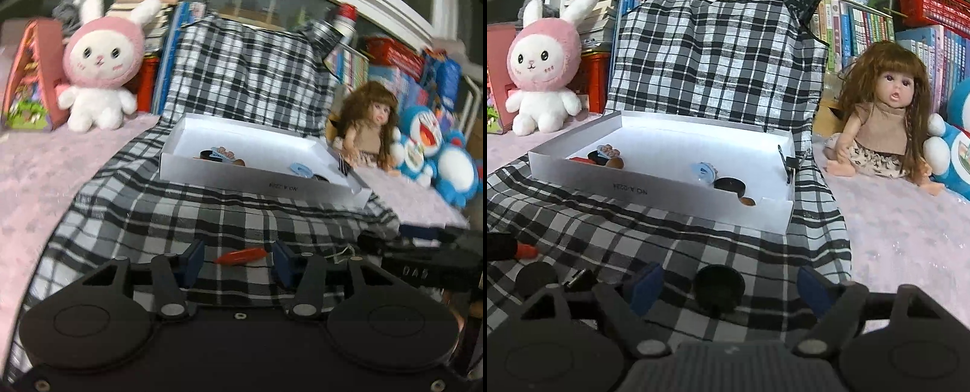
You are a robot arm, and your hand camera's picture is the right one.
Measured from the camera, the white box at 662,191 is 0.245 m away.
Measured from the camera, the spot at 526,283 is 0.148 m away.
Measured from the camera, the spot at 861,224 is 0.276 m away.
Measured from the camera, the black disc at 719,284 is 0.178 m away.
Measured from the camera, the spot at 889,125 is 0.385 m away.
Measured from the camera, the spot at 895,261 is 0.223 m away.
